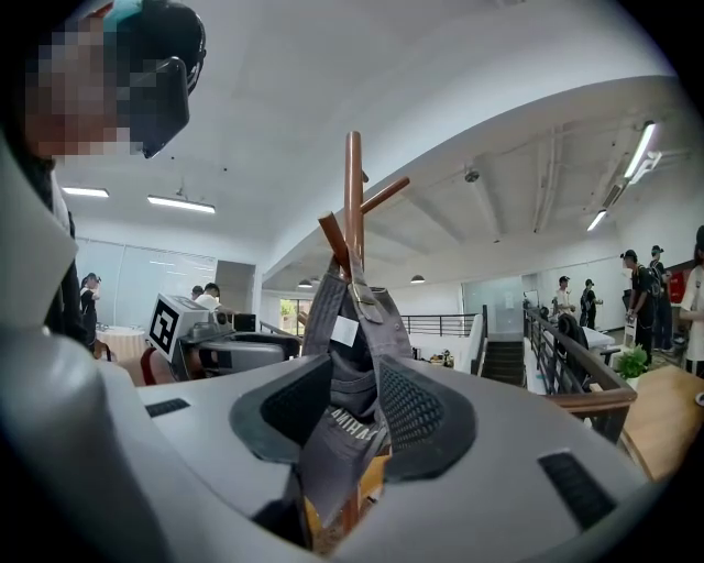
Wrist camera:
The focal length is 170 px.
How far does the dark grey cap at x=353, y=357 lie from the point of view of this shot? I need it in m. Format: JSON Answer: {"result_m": 0.2}
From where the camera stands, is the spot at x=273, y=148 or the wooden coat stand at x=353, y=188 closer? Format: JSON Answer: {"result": "wooden coat stand at x=353, y=188"}
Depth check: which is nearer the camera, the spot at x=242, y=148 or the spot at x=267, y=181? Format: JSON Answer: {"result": "spot at x=242, y=148"}
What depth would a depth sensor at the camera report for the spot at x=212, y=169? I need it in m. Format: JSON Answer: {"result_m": 2.2}
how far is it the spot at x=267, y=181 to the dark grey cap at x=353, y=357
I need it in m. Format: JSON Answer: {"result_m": 3.7}
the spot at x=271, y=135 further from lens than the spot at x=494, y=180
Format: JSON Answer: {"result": false}
